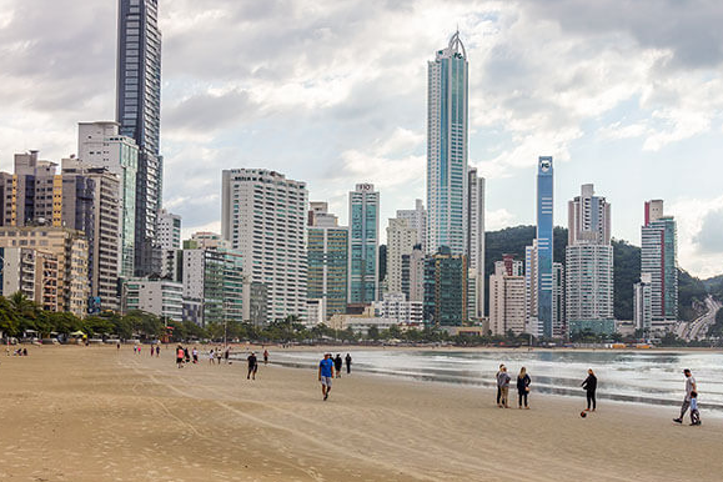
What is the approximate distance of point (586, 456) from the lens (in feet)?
55.6

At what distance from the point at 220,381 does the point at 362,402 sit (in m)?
15.0

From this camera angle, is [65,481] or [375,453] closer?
[65,481]

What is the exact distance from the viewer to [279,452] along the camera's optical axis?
611 inches

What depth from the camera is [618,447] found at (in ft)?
61.3

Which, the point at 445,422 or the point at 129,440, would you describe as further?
the point at 445,422

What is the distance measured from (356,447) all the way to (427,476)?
3.78m

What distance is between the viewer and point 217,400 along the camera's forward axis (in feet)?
93.1

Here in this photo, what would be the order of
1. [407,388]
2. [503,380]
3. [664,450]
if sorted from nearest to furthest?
[664,450] → [503,380] → [407,388]

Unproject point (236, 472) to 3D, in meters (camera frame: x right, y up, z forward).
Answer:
(-1.97, -3.66, 12.78)

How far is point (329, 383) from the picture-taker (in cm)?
3128

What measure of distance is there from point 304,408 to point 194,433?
817 cm

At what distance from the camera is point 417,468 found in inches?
553

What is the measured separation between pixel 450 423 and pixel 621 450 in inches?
226

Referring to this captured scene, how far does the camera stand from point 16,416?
784 inches

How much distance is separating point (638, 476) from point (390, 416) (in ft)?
36.1

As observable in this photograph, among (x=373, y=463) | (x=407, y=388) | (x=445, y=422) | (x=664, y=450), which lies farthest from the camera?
(x=407, y=388)

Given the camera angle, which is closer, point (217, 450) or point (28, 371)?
point (217, 450)

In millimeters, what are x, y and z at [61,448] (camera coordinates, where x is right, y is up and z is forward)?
(-5310, -3697, 14529)

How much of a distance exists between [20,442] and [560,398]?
2579 cm

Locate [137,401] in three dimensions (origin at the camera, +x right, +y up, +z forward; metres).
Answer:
(-7.15, -5.15, 26.16)

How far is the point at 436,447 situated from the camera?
684 inches

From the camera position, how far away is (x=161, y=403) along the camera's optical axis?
2555 cm
